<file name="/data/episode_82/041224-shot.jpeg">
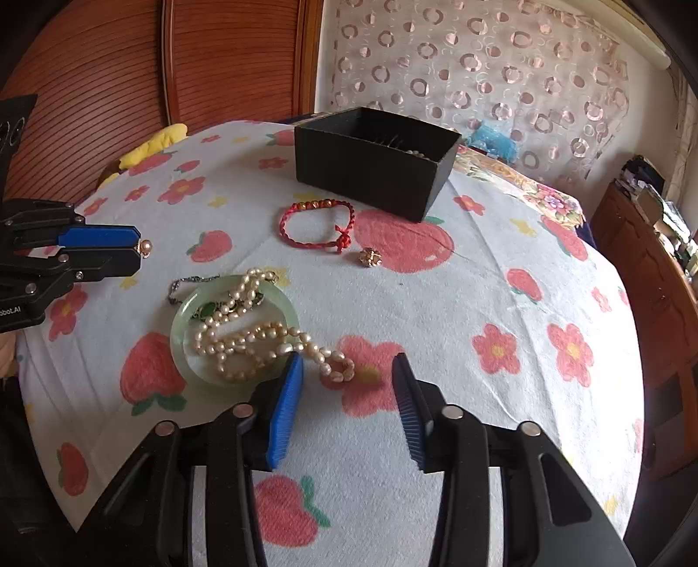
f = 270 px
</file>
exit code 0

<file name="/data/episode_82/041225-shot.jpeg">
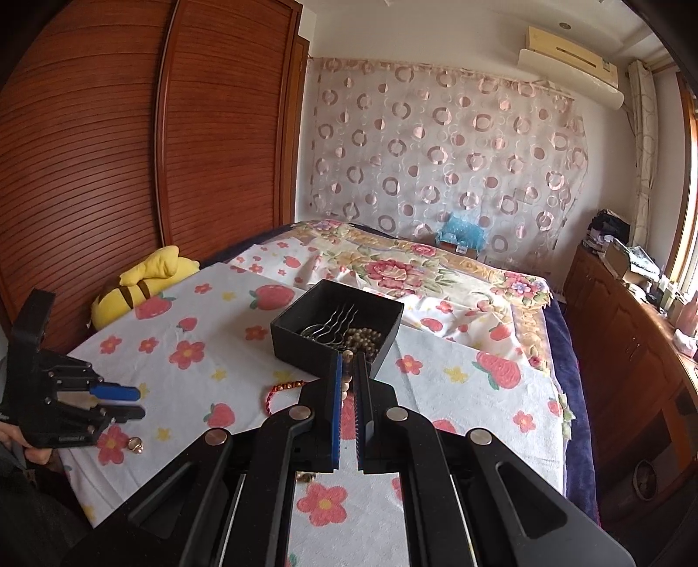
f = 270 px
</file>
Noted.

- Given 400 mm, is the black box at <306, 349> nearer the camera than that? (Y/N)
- Y
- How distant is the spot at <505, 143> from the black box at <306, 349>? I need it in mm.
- It's about 2050 mm.
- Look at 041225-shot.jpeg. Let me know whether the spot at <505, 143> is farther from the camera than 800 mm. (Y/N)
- Y
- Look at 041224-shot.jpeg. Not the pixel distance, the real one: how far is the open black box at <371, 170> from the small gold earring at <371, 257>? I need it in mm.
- Somewhere around 76 mm.
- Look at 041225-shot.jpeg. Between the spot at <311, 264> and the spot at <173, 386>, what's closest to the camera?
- Closer: the spot at <173, 386>
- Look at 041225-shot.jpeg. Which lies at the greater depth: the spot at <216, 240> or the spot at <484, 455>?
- The spot at <216, 240> is farther.
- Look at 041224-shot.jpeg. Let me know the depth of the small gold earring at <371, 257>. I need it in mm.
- The small gold earring at <371, 257> sits about 174 mm away.
